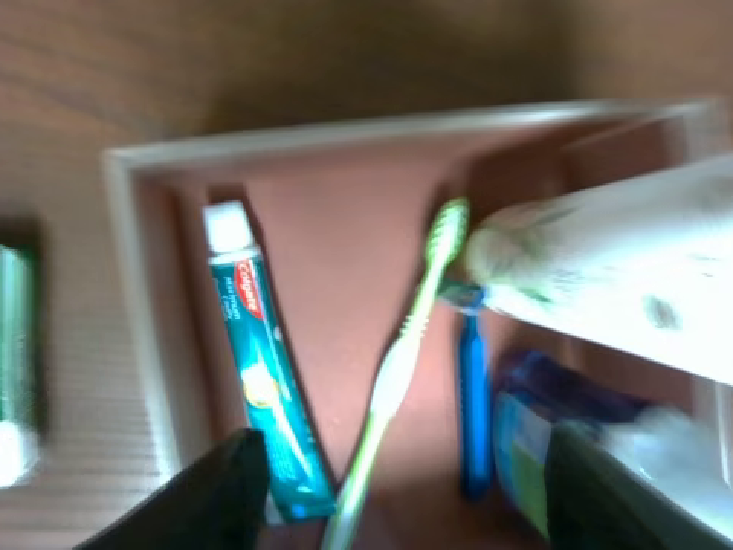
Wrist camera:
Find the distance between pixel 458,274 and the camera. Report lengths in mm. About 236 mm.
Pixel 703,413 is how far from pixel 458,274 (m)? About 0.114 m, straight-line.
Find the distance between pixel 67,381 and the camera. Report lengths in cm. Roughly 21.1 cm from the viewpoint.
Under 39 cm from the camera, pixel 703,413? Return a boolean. True
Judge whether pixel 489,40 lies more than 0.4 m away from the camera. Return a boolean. False
